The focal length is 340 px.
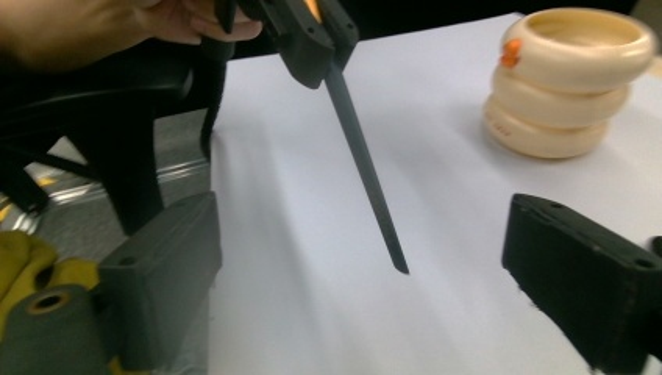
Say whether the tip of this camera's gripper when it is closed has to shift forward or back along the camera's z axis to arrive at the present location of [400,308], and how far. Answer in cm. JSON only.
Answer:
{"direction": "forward", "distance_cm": 10.2}

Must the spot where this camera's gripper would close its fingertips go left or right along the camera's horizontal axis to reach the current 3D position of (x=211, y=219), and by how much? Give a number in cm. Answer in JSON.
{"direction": "left", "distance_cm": 4.0}

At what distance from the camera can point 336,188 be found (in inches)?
11.65

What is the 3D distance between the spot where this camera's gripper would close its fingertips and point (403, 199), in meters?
0.176

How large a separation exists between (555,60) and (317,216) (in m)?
0.210

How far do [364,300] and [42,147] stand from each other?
148.2 centimetres

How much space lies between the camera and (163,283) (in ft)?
0.216

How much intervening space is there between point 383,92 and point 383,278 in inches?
9.83

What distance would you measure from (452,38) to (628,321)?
1.729ft

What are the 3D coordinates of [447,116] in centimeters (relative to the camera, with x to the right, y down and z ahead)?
(12.5, -7.5, 36.2)

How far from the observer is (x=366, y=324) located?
8.21 inches

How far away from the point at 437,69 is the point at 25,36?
17.05 inches

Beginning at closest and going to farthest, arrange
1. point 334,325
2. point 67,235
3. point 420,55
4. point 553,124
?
point 334,325 < point 553,124 < point 420,55 < point 67,235

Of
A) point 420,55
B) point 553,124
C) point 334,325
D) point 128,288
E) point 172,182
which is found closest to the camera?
point 128,288

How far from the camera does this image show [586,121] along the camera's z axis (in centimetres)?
26.6

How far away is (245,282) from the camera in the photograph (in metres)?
0.236

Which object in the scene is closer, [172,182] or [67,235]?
[67,235]

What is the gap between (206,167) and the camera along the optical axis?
56.72 inches

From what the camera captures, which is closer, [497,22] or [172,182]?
[497,22]

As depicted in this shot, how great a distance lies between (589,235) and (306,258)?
0.195m

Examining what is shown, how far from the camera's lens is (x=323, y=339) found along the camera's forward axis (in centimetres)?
20.4

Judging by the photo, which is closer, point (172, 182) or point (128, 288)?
point (128, 288)

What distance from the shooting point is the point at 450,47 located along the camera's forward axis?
1.591 ft

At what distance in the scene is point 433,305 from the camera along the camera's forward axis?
21.4 centimetres

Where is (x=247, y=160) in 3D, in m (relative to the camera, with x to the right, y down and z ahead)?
(-0.082, -0.026, 0.335)

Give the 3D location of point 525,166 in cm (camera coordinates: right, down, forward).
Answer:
(17.2, -1.8, 29.7)

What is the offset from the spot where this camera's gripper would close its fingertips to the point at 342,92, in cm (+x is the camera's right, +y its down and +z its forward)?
(-0.4, -4.6, 3.0)
